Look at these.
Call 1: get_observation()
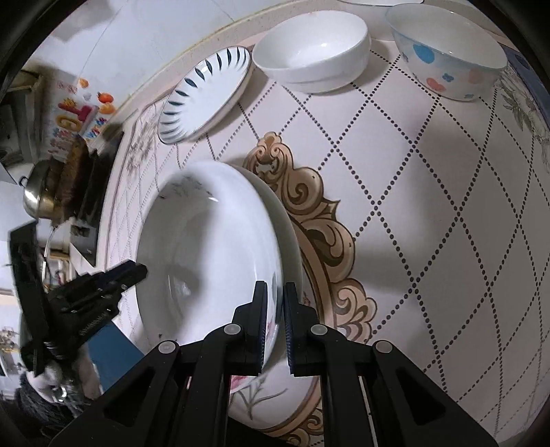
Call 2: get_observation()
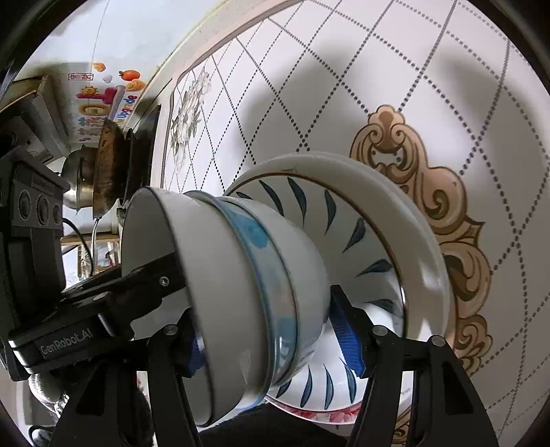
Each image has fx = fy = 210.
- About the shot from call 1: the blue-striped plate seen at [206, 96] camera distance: 26.2 cm
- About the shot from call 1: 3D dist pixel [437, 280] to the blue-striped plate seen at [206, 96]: 35.7 cm
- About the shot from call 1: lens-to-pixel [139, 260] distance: 18.8 cm
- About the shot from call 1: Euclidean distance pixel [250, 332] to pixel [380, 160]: 14.9 cm
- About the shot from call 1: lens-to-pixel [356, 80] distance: 15.9 cm
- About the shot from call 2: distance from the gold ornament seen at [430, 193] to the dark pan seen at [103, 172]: 59.1 cm
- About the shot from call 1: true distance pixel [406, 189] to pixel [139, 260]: 25.1 cm
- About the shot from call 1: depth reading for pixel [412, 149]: 13.2 cm
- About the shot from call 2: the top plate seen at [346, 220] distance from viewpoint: 10.8 cm
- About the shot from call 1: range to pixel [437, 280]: 11.3 cm
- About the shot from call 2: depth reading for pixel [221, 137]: 23.5 cm
